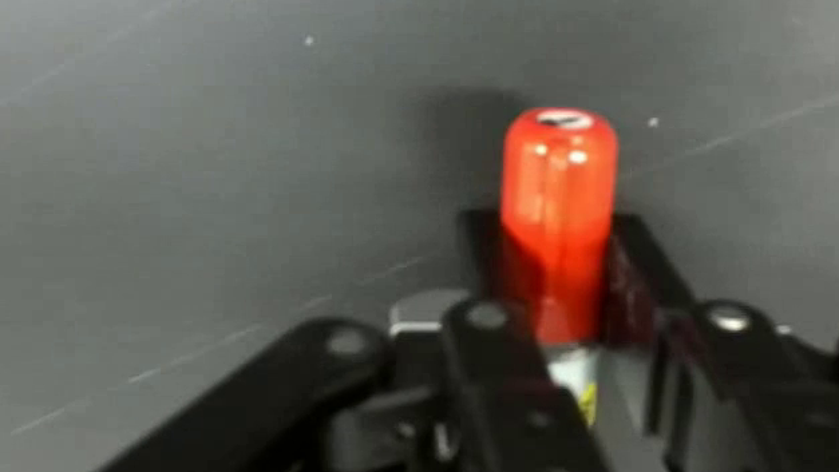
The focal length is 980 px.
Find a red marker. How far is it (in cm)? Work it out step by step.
Pixel: (558, 193)
Edges: (501, 223), (611, 231)
Size in the image = √((611 - 501)² + (231 - 223)²) = 110 px
Real size ≈ 1.7 cm
Depth = focal length × real size / size in the image = 980 × 1.7 / 110 = 15.1 cm
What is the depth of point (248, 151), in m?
0.18
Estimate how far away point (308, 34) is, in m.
0.17
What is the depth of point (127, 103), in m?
0.18
